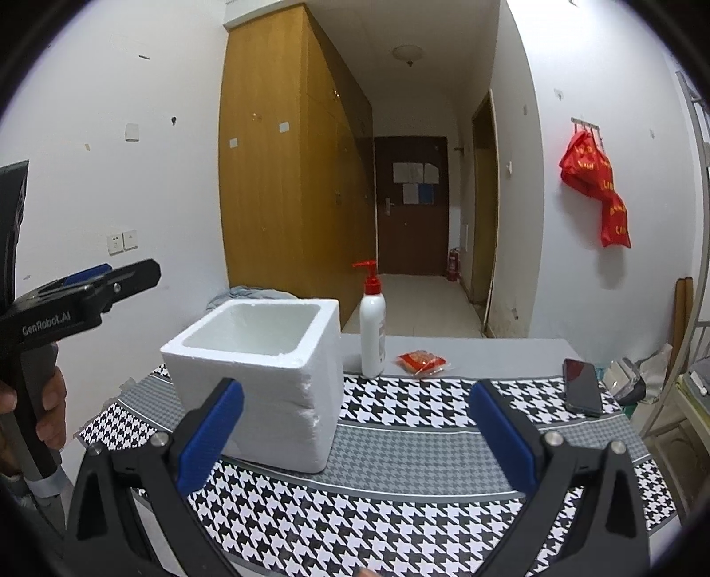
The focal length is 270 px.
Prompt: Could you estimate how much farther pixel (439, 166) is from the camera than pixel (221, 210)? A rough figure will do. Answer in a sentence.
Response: The camera's distance to pixel (439, 166) is greater than its distance to pixel (221, 210) by 182cm.

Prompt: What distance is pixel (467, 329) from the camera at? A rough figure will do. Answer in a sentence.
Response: The z-distance from the camera to pixel (467, 329) is 228cm.

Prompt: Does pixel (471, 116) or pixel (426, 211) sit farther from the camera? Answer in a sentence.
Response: As for pixel (471, 116) and pixel (426, 211), the farther away is pixel (426, 211).

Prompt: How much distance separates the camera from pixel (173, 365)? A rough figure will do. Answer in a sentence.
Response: The distance from the camera to pixel (173, 365) is 24cm.

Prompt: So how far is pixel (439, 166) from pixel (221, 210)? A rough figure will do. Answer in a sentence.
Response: The estimated distance from pixel (221, 210) to pixel (439, 166) is 303cm.

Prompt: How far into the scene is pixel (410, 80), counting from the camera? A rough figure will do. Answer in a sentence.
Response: Relative to the camera, pixel (410, 80) sits at a depth of 233cm.

